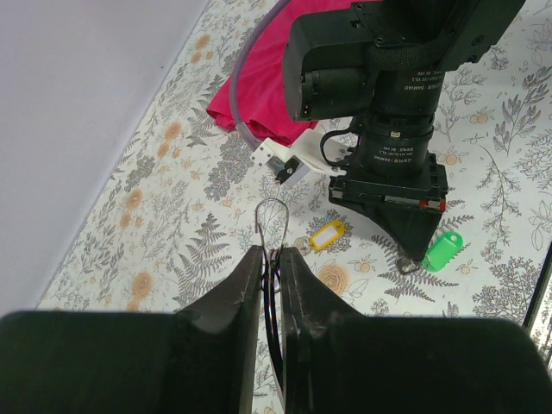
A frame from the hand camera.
How long is the green key seen at (x=449, y=243), as best you can tell, in m? Answer: It's about 0.048 m long.
What distance separates the red cloth seen at (x=263, y=111) from the camera, in m? Answer: Around 0.486 m.
